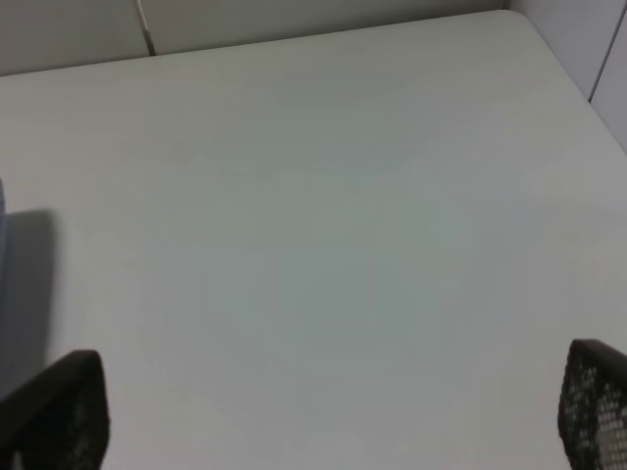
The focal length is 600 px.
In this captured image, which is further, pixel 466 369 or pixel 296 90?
pixel 296 90

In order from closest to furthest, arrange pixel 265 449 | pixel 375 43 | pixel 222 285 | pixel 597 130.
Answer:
1. pixel 265 449
2. pixel 222 285
3. pixel 597 130
4. pixel 375 43

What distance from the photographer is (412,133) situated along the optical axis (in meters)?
0.563

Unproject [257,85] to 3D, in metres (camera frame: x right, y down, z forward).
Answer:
(-0.062, -0.156, 0.620)

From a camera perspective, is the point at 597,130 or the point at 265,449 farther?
the point at 597,130

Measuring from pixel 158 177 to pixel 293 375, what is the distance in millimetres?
234

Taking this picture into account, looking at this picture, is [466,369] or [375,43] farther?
[375,43]

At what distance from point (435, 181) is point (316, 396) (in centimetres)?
22.3

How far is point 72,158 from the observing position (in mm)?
560

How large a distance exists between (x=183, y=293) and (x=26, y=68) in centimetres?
36.3

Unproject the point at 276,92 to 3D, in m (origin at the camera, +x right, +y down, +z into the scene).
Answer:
(-0.041, -0.147, 0.612)

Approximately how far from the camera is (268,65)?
25.28 inches

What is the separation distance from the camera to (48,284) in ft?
1.530

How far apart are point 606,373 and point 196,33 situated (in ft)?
2.059

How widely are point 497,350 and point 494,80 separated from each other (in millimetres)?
311

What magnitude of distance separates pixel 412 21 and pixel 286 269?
37.6cm

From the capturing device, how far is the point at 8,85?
0.637m

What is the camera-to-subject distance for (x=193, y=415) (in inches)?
15.49

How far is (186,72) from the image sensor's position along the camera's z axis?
2.097 feet

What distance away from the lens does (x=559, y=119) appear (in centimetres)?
56.6

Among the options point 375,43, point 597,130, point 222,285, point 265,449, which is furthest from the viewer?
point 375,43

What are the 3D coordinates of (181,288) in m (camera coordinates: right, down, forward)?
(-0.104, 0.041, 0.459)

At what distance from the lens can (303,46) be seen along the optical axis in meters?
0.662
